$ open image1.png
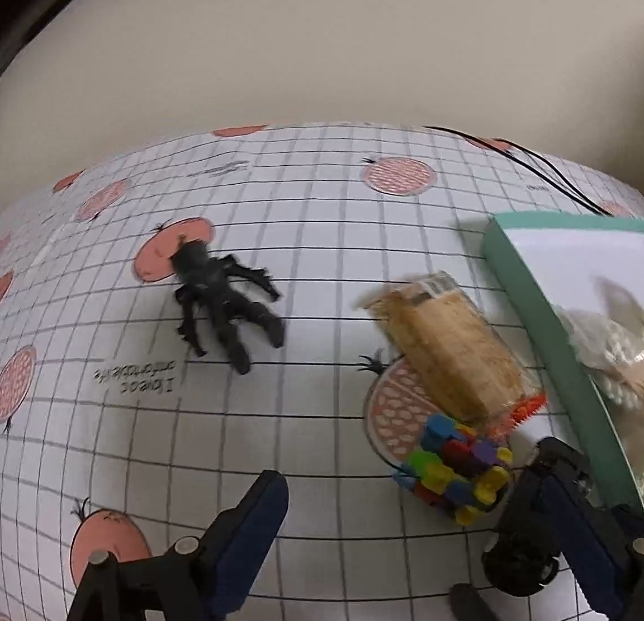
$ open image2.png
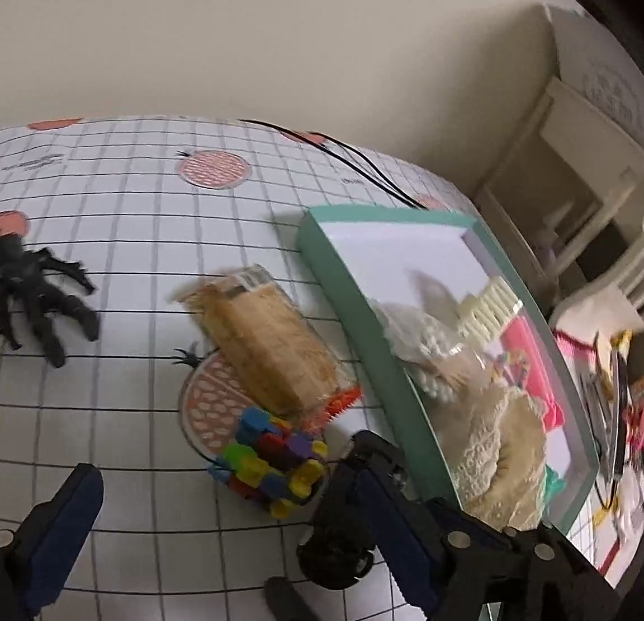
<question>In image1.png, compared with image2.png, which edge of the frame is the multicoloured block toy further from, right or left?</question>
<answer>Left.</answer>
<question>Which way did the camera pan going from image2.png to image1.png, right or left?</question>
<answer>Left.</answer>
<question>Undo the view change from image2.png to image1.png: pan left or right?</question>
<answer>Right.</answer>
